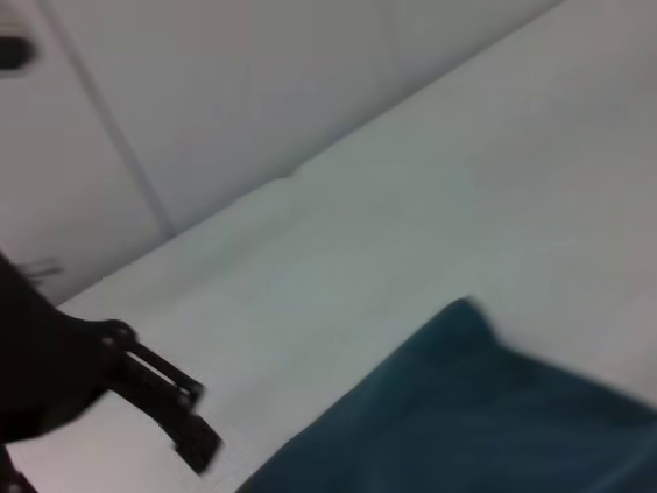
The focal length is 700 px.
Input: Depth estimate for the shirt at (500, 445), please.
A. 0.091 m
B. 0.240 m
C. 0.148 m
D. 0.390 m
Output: D. 0.390 m
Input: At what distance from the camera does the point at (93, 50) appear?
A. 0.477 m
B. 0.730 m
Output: B. 0.730 m
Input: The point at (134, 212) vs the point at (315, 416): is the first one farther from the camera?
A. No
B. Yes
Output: B. Yes
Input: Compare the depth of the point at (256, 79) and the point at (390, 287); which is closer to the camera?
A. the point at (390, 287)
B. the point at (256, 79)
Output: A. the point at (390, 287)
